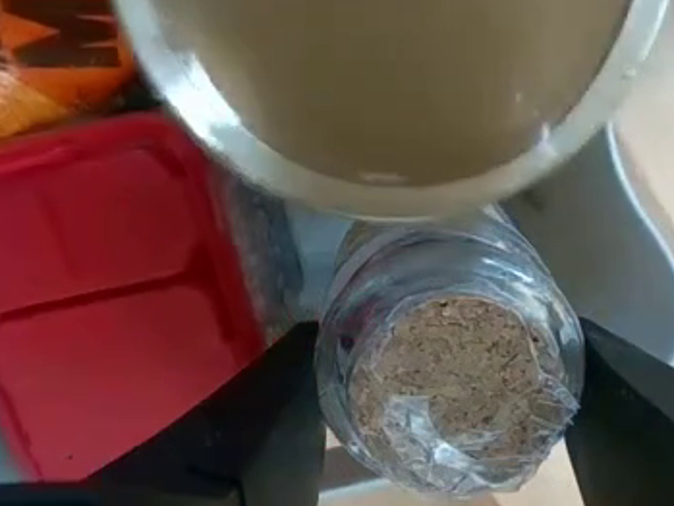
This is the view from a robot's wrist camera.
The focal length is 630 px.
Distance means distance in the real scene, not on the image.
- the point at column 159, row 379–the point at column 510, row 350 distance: 6.1 centimetres
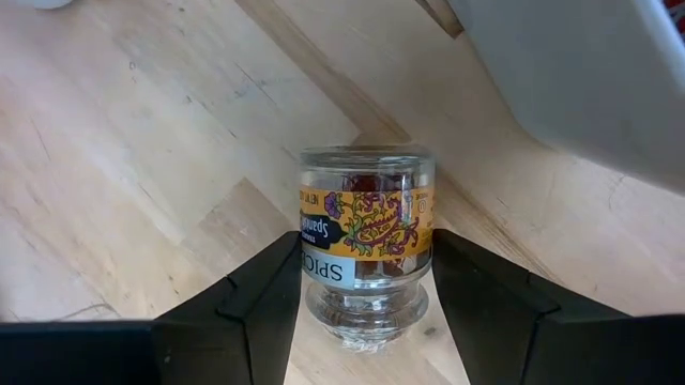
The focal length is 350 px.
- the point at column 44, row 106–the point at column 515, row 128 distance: 18.1 centimetres
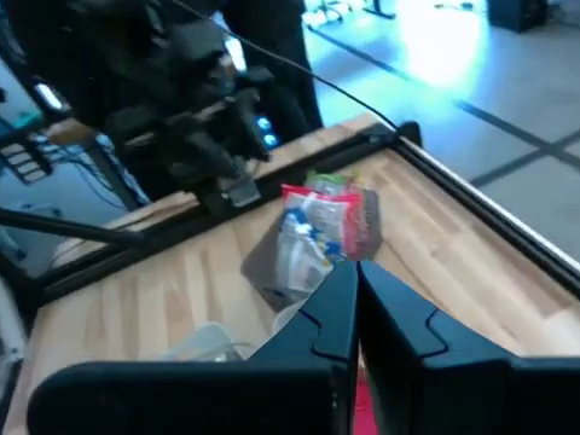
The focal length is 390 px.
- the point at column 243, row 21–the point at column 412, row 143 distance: 70.9 centimetres
